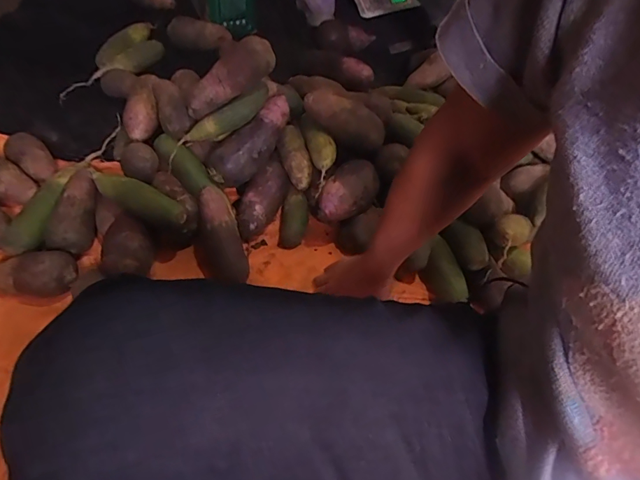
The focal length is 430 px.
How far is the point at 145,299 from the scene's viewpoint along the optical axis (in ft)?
0.700

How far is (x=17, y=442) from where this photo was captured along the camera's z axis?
17.9 centimetres

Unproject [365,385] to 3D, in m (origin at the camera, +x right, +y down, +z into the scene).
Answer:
(0.024, 0.079, 0.234)

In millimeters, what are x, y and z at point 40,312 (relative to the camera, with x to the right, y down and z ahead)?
(-439, 113, 669)

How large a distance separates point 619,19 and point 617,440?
196mm

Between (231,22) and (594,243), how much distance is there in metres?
1.250

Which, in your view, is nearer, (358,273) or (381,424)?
(381,424)

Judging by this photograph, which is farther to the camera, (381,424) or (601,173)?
(381,424)

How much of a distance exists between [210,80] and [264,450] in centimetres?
66.0

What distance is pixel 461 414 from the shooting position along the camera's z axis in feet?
0.868

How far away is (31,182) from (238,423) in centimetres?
78.9

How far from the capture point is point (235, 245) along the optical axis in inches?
28.24

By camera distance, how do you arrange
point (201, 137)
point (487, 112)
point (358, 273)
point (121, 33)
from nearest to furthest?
point (487, 112), point (358, 273), point (201, 137), point (121, 33)

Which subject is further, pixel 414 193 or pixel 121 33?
pixel 121 33

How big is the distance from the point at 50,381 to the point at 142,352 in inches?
1.50

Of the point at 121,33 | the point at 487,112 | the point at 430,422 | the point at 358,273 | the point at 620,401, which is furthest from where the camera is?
the point at 121,33

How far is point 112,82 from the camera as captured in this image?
3.200 ft

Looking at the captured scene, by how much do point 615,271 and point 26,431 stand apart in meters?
0.251

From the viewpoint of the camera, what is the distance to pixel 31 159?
0.797 metres

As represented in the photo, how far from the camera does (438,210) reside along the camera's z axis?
459 millimetres

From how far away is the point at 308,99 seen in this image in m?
0.791

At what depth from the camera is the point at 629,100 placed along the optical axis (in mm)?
181

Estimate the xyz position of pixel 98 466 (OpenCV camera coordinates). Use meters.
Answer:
(-0.092, 0.094, 0.177)
